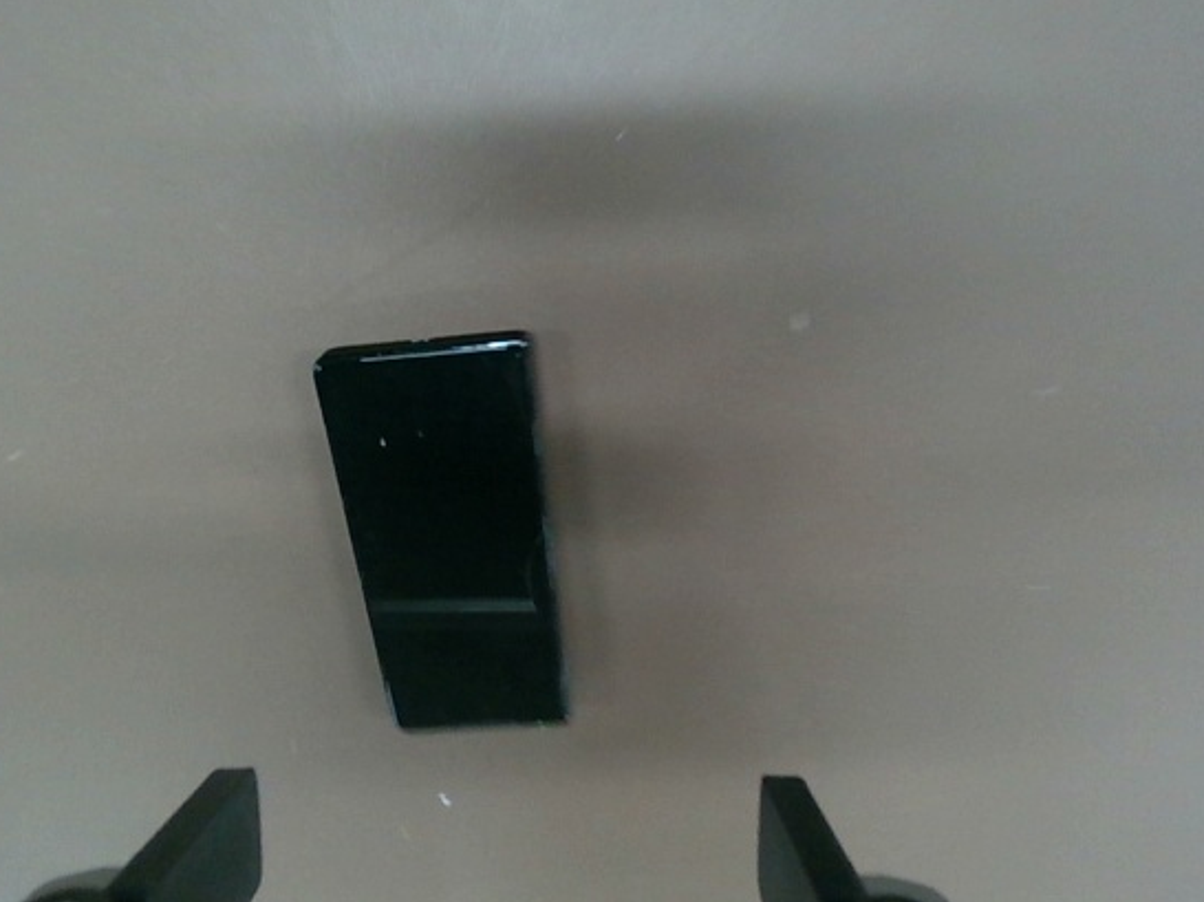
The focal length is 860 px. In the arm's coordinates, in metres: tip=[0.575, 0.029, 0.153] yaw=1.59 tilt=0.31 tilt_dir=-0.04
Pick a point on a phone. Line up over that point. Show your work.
Phone: pixel (448, 537)
Spot straight below the gripper: (545, 481)
Error right in the picture ≈ -0.035 m
Error up in the picture ≈ -0.022 m
Picture right, in the arm's axes = (cos(yaw), sin(yaw)) = (cos(1.59), sin(1.59)) = (-0.019, 1.000)
Picture up, in the arm's axes = (-sin(yaw), cos(yaw)) = (-1.000, -0.019)
Move = error right × picture right + error up × picture up = -0.035 × (-0.019, 1.000) + (-0.022) × (-1.000, -0.019) = (0.023, -0.035) m
New position = tip + move = (0.575, 0.029) + (0.023, -0.035) = (0.598, -0.006) m
Length of the move = √(0.023² + (-0.035)²) = 0.042 m
Lined up to begin with (within 0.02 m)? 0.042 ≥ 0.02, so no
